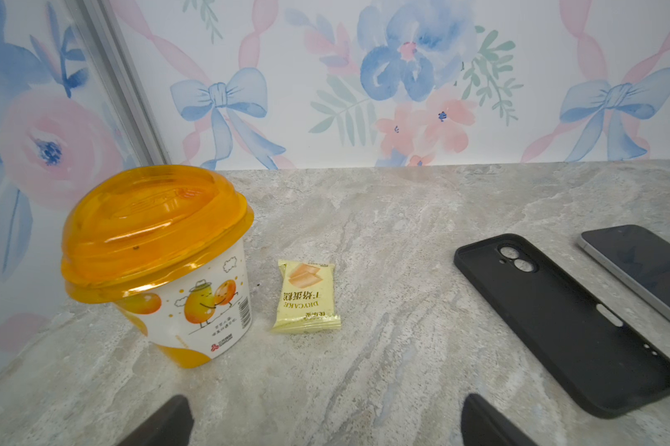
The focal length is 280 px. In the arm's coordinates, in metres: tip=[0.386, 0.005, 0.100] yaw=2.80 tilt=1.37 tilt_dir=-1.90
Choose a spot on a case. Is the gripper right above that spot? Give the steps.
Case: pixel (607, 366)
Where the gripper would land: below the image
Gap right in the image ≈ 0.185 m
Gap up in the image ≈ 0.057 m
Image right, in the arm's axes = (cos(yaw), sin(yaw)) = (cos(2.80), sin(2.80)) = (-0.942, 0.335)
Image up, in the arm's axes = (-sin(yaw), cos(yaw)) = (-0.335, -0.942)
Move = gap right * image right + gap up * image up = 0.185 * (-0.942, 0.335) + 0.057 * (-0.335, -0.942) = (-0.193, 0.008) m
Target = tip + move = (0.386, 0.005) + (-0.193, 0.008) = (0.193, 0.013) m
Length of the move = sqrt((-0.193)^2 + 0.008^2) = 0.193 m
Lined up (within 0.02 m)? 0.193 >= 0.02, so no
